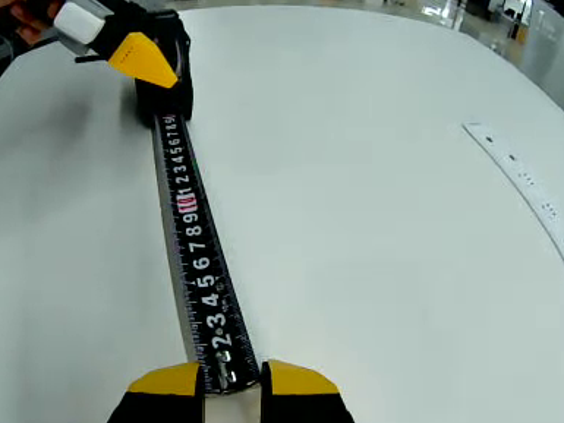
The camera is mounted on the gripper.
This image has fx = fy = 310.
Give the 3D distance separating the point at (406, 349) and the point at (393, 417).
3.8 cm.
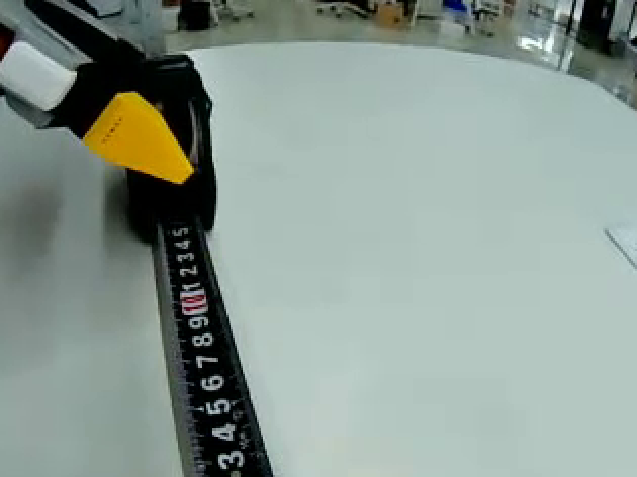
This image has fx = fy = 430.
Give the 3D distance separating the point at (73, 182) and the point at (203, 449).
22.3 cm.
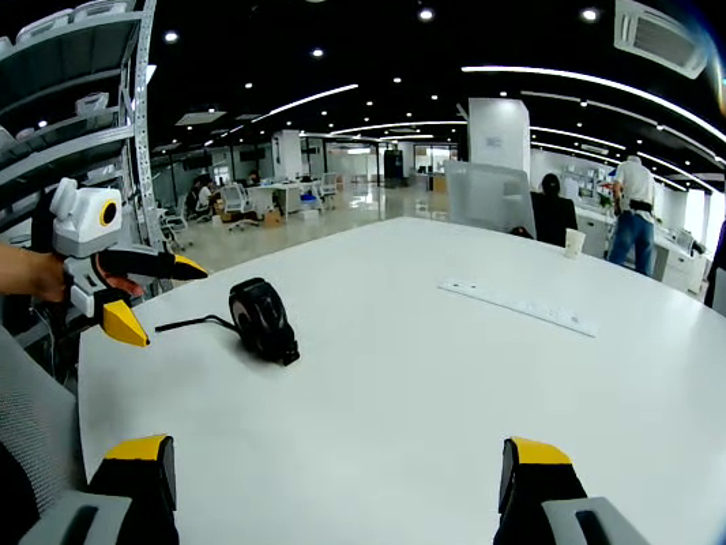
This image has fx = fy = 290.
Give the 3D distance separating the point at (530, 348) and the point at (416, 483).
24.5 cm.
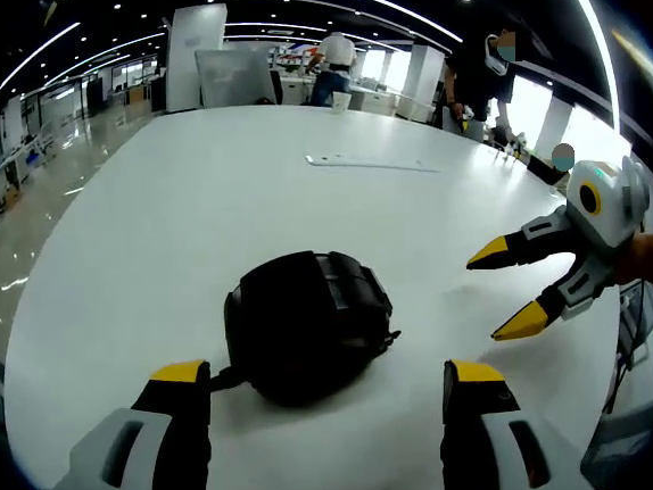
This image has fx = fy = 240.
Give the 3D distance separating the point at (515, 379) and the point at (146, 297).
35.5 cm.
